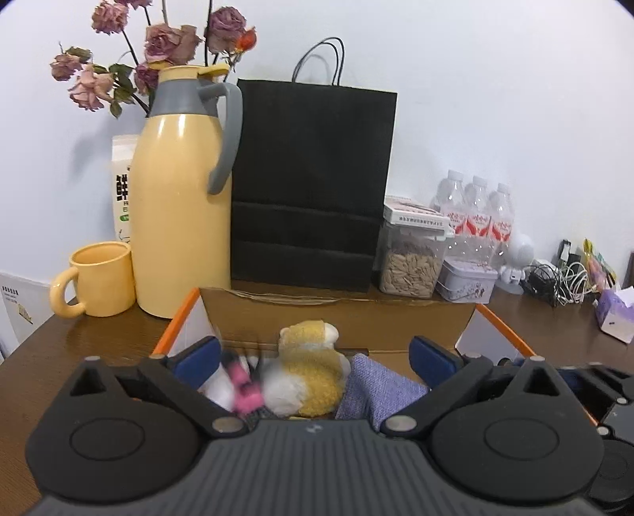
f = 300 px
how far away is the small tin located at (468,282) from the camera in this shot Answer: Approximately 470 millimeters
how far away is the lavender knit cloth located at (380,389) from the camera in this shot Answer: Approximately 237 millimeters
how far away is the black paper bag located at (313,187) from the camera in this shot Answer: Approximately 442 millimeters
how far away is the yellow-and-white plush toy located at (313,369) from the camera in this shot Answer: Approximately 217 millimeters
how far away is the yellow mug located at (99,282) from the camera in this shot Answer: Approximately 300 millimeters
